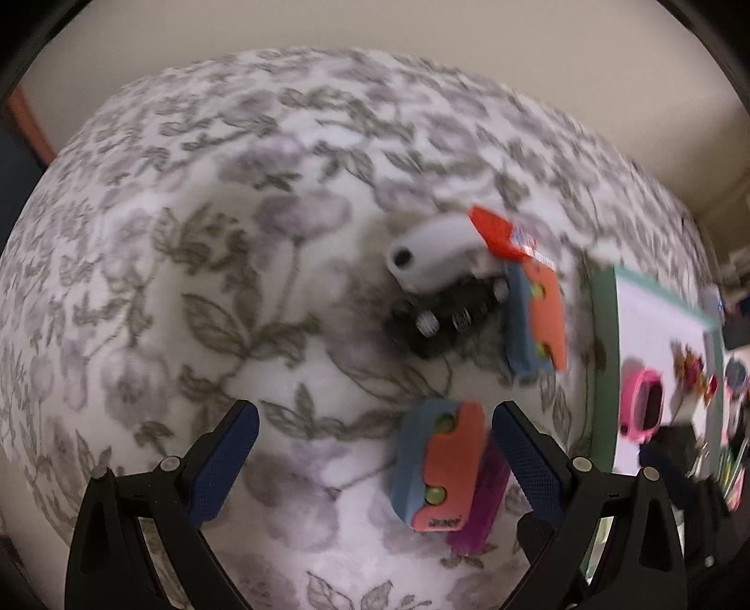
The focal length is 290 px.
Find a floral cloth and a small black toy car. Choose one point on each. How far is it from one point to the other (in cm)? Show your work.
Floral cloth: pixel (193, 259), depth ≈ 16.5 cm
Small black toy car: pixel (428, 327), depth ≈ 13.1 cm
Offset in the image plane ≈ 15.4 cm
Depth offset = 16.5 - 13.1 = 3.4 cm
Total distance = sqrt(offset in the image plane^2 + depth offset^2) = sqrt(15.4^2 + 3.4^2) = 15.8 cm
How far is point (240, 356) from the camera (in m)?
0.150
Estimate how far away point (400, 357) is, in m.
0.157
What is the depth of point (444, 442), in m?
0.128
